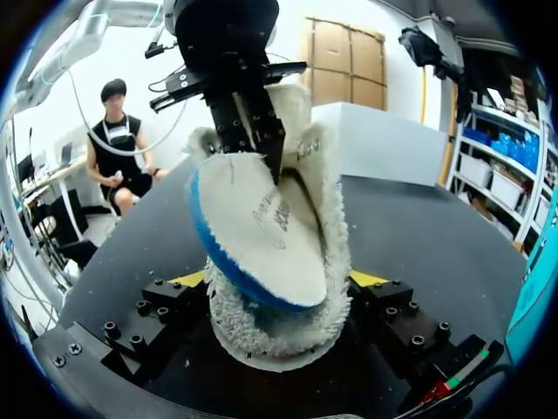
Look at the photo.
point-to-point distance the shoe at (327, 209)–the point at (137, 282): 152 millimeters
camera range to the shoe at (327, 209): 94 millimeters
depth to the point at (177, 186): 282 millimeters
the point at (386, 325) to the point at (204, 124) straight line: 1664 millimeters
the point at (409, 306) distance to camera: 57 millimeters
